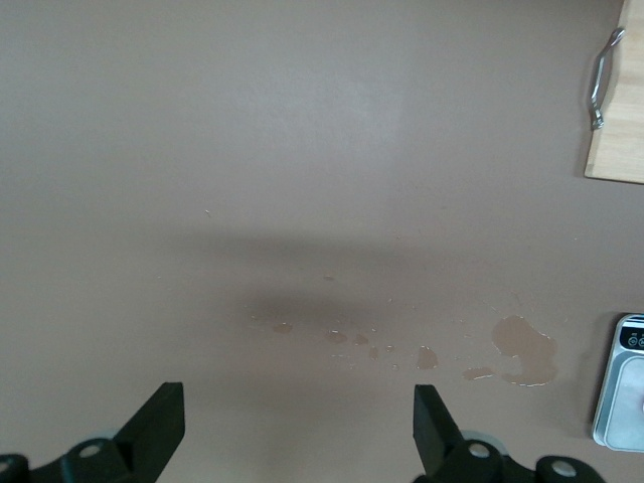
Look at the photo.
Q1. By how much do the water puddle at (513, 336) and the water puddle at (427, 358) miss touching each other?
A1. Roughly 8.2 centimetres.

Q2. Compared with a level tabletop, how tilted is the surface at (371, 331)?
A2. Roughly 0°.

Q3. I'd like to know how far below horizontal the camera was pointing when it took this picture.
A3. Roughly 79°.

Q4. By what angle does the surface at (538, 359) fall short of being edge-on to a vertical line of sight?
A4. Roughly 90°.

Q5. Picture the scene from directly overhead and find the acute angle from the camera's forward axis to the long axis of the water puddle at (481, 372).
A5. Roughly 83°.

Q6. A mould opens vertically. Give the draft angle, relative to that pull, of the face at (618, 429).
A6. Roughly 89°.

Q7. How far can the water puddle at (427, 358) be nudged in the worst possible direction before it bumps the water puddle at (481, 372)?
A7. Roughly 4.2 centimetres.

